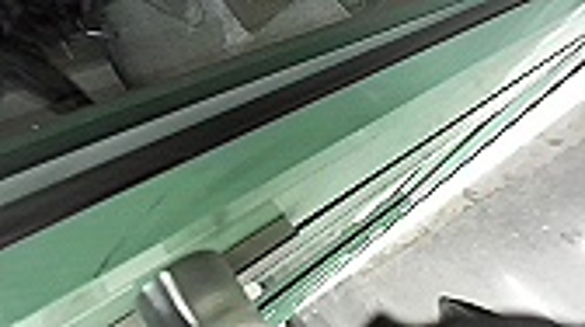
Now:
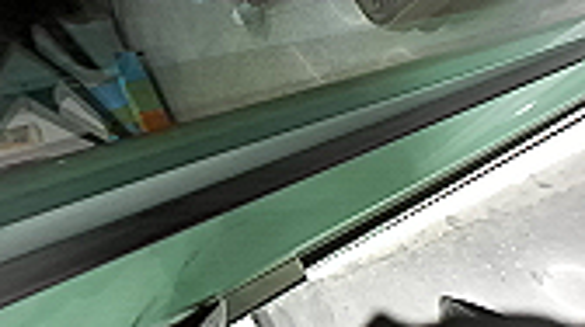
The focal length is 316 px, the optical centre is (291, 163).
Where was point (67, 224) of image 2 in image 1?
out of view
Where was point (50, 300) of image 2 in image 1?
out of view
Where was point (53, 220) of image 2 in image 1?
out of view
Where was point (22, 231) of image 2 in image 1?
out of view
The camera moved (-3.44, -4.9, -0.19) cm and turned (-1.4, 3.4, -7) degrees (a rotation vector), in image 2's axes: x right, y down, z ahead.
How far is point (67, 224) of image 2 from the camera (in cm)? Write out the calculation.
Same point in image 1: out of view, so can't triangulate
Depth by eye ≈ 11.8 cm
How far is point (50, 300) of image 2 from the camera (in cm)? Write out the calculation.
Same point in image 1: out of view, so can't triangulate
Depth by eye ≈ 11.1 cm
